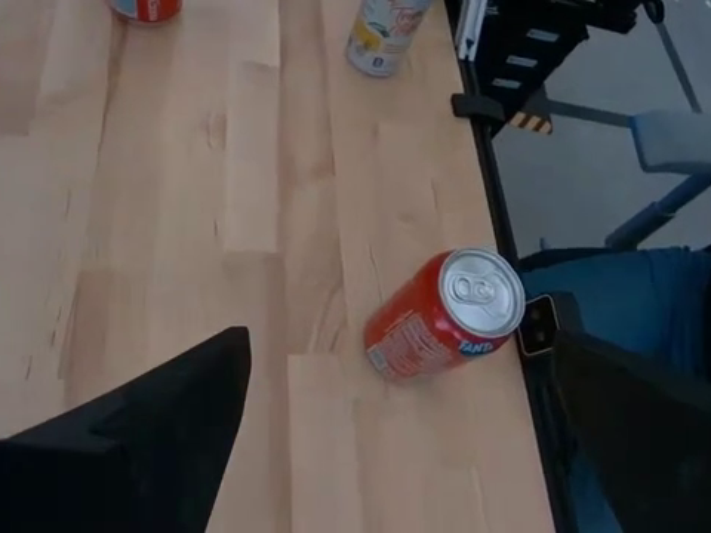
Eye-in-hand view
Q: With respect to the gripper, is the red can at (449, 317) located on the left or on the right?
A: right
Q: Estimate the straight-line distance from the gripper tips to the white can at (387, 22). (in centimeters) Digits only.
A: 39.0
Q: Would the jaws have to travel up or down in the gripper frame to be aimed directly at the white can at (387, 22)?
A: up
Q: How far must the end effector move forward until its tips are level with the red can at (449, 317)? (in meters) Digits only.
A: 0.140
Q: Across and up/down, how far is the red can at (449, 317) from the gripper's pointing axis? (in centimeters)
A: right 3.3, then down 5.7
